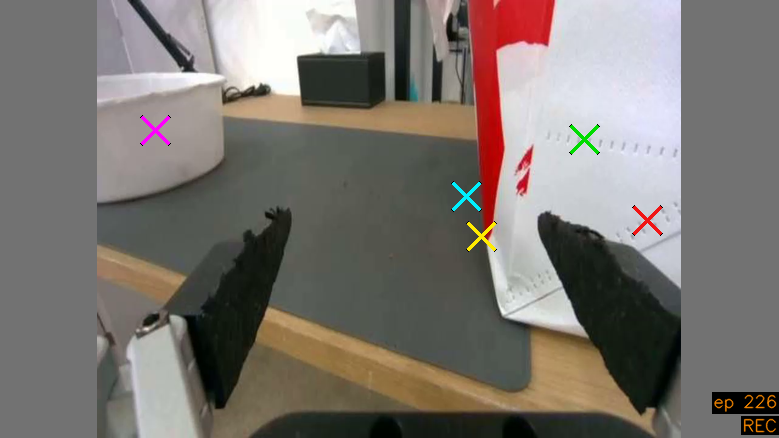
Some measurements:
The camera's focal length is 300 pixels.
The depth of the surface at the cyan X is 37.2 cm.
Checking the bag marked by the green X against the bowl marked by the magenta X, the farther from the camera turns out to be the bowl.
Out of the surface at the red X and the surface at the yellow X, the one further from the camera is the surface at the yellow X.
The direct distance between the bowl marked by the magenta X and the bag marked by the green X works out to 45.1 cm.
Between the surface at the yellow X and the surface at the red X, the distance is 14.5 cm.
